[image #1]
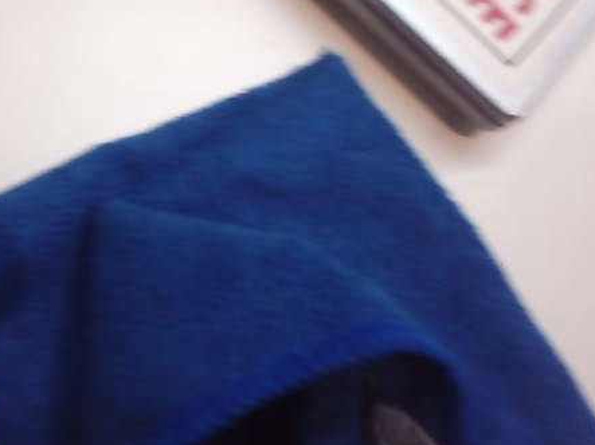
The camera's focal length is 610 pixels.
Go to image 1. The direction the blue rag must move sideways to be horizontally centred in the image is right.
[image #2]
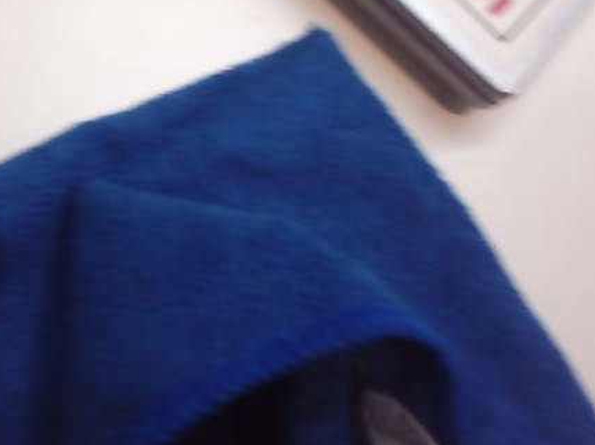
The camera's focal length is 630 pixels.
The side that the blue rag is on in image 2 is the left.
